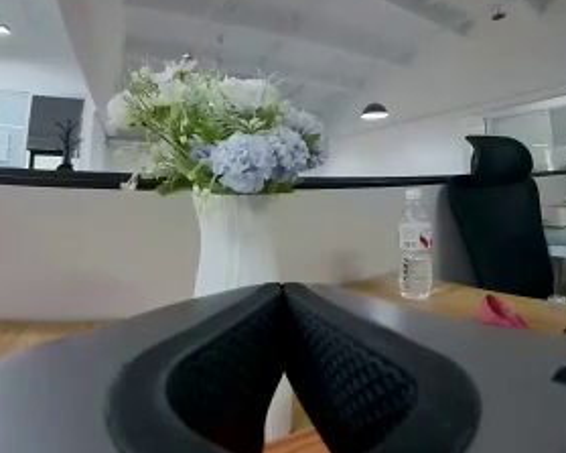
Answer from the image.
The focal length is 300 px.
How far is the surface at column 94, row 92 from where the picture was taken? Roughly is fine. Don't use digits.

ten feet

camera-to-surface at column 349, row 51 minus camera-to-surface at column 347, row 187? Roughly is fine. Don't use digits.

twelve feet

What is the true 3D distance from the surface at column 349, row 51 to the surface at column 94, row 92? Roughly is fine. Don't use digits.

thirteen feet

